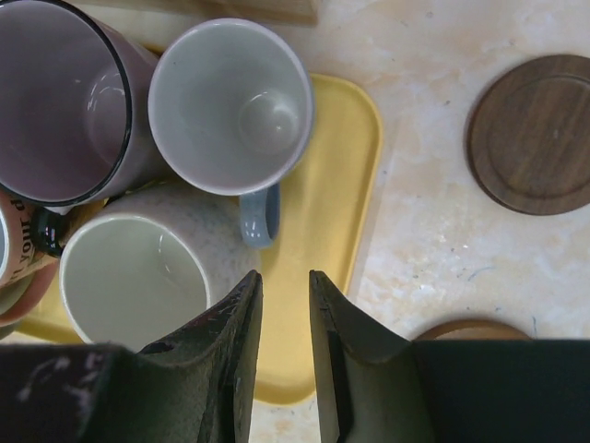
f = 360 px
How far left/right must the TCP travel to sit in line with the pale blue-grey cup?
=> Left by 0.030 m
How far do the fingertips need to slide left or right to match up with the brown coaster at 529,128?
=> Right by 0.139 m
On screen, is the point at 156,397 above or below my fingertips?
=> Below
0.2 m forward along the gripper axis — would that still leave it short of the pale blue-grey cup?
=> Nope
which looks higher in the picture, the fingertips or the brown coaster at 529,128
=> The brown coaster at 529,128
